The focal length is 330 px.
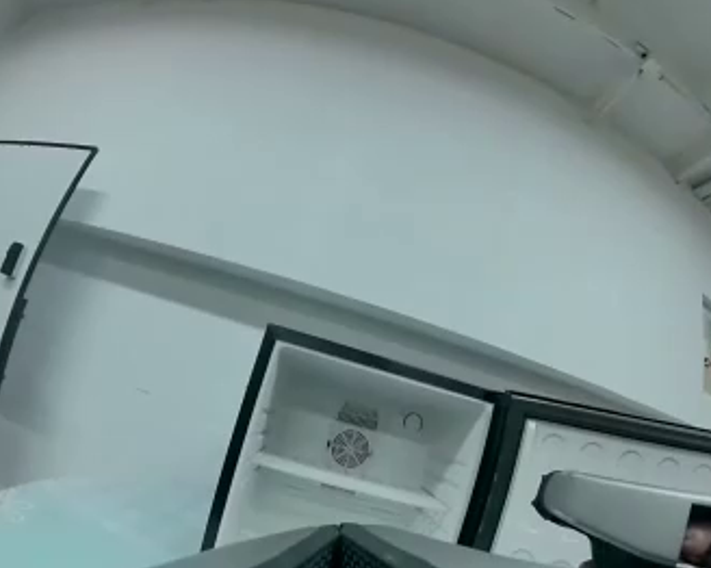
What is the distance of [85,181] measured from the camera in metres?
1.109

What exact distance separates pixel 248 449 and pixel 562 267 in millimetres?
1334

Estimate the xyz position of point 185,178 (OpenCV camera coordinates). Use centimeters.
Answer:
(-62.2, -41.2, 115.2)

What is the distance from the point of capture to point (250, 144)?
1239 mm

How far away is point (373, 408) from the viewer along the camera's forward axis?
0.676 metres

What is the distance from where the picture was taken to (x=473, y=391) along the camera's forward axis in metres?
0.508

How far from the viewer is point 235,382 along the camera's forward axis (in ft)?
3.415

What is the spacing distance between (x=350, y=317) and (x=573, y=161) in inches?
54.34

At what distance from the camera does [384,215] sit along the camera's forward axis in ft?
3.916

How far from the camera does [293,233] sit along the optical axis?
1.121 m

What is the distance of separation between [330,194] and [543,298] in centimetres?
88.3

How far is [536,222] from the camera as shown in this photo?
130.0cm

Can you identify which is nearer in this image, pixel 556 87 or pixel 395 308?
pixel 395 308

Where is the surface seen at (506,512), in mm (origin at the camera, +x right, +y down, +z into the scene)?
(230, 326, 381)

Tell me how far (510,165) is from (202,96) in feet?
4.448

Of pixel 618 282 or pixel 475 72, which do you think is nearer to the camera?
pixel 618 282

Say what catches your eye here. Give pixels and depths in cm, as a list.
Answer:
- open fridge (356, 456): 63.1 cm

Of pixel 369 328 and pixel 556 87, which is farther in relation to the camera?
pixel 556 87
